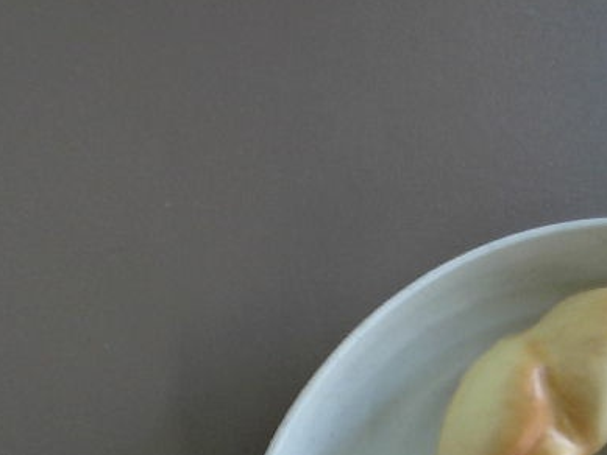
- lens-to-spot at (336,88) distance: 0.208 m
- farther target (the spot at (521,385), the spot at (270,128)): the spot at (270,128)
- shallower of the spot at (294,451) and the spot at (78,156): the spot at (294,451)
- proximity winner the spot at (473,368) vs the spot at (490,55): the spot at (473,368)
- the spot at (78,156) distance from the spot at (294,451): 0.097 m
